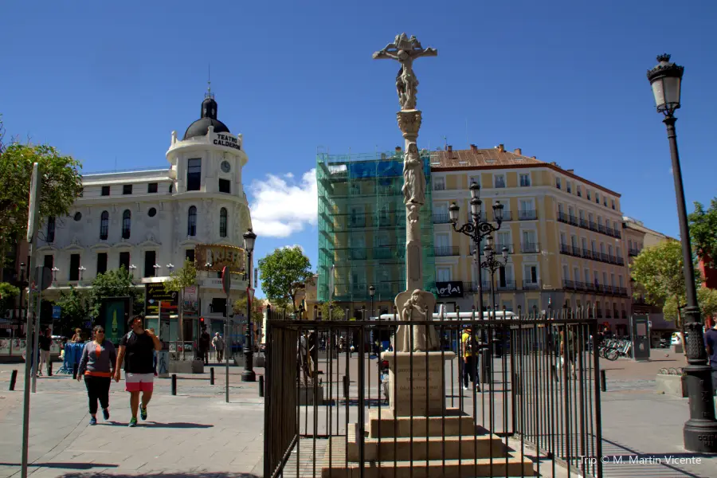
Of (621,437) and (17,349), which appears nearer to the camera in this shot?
(621,437)

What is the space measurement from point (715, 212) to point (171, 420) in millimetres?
38331

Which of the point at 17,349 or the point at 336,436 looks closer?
the point at 336,436

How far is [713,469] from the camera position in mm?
6891

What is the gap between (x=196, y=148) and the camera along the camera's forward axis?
166 ft

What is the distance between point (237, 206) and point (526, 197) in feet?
85.8

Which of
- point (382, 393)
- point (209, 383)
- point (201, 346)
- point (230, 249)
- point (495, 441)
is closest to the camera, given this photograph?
point (495, 441)

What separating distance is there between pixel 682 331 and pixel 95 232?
1860 inches

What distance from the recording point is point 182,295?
24484 millimetres

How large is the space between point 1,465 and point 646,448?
811 centimetres

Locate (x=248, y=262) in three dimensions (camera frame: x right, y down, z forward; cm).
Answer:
(-393, 84, 2125)

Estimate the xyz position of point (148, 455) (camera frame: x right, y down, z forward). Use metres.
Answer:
(-2.64, 2.72, 7.50)

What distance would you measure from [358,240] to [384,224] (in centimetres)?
289

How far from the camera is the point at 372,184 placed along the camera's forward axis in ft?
167

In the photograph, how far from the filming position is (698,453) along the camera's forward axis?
7.69 meters

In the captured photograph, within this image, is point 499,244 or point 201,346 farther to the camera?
point 499,244

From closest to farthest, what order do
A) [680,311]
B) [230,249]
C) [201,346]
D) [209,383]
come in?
[209,383] < [201,346] < [680,311] < [230,249]

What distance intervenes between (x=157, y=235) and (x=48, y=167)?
35.1 meters

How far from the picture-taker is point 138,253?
168 ft

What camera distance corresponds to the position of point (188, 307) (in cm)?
2558

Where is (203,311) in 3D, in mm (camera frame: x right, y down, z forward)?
(-12665, 5893, 48812)

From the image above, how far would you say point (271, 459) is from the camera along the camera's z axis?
5445 millimetres

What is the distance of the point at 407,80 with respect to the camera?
9.02m
